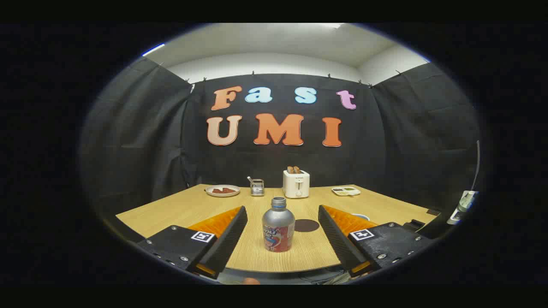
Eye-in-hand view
The camera is separated from the wooden table @ (189, 207) by 502mm.
The camera is separated from pixel (216, 62) by 1126mm.
The camera is separated from pixel (287, 96) by 890mm.
